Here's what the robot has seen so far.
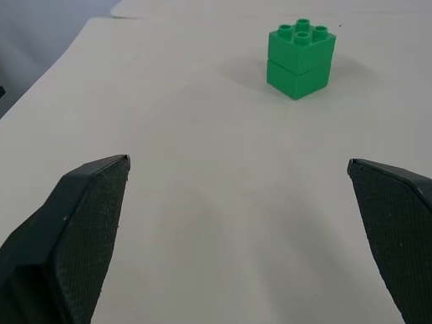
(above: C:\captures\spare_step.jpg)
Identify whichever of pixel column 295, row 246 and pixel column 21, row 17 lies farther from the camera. Pixel column 21, row 17.
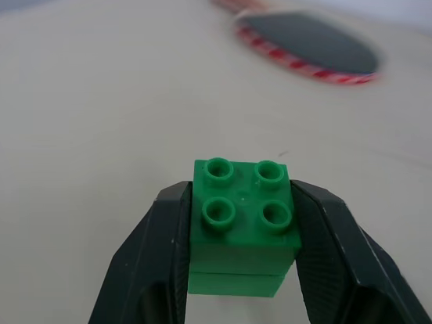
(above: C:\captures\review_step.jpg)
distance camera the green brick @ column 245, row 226 0.084 m.
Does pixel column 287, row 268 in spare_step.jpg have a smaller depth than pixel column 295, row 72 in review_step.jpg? Yes.
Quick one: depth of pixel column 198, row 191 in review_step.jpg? 0.092 m.
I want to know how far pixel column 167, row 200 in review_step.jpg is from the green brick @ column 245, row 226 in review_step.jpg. 0.022 m.
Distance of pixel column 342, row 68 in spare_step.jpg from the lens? 0.232 m.
